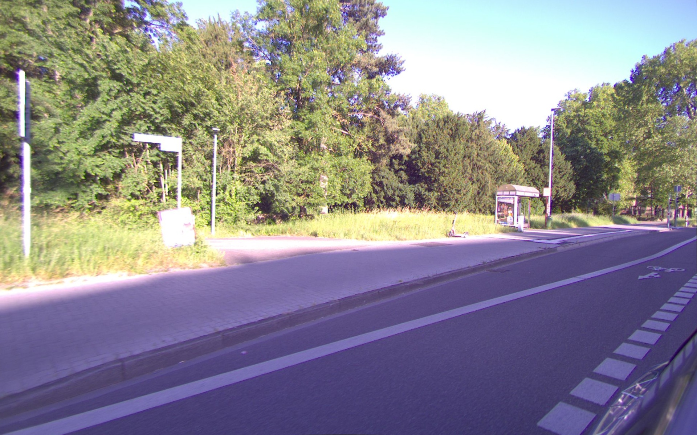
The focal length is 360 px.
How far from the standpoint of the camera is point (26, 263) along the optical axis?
19.9 feet

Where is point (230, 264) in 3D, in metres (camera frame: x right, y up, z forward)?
(-2.57, -1.11, 8.16)

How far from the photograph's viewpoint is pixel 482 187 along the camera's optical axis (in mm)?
54692

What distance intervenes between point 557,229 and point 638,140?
53406mm

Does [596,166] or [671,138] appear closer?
[671,138]

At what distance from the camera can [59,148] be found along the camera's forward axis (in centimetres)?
1403

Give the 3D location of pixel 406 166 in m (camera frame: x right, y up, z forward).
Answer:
(9.72, 7.07, 56.39)

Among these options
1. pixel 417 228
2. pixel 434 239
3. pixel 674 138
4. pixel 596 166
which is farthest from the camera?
pixel 596 166

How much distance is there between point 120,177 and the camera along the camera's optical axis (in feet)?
52.2

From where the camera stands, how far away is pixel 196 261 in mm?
7888

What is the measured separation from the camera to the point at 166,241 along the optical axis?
25.8 ft

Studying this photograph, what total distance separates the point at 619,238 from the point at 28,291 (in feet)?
77.5

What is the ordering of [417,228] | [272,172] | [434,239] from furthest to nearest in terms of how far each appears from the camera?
[272,172] → [417,228] → [434,239]

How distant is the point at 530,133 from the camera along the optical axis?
211 ft

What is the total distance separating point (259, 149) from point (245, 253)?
8645mm

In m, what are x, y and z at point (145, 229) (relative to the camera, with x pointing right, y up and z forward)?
(-4.84, -0.38, 8.79)

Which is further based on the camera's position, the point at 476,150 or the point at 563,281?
the point at 476,150

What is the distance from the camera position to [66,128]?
51.3ft

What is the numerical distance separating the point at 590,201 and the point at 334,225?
73679mm

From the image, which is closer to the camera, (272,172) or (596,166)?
(272,172)

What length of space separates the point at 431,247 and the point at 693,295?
670 centimetres

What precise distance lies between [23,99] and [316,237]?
1050 cm

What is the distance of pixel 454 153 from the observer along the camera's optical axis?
165 feet
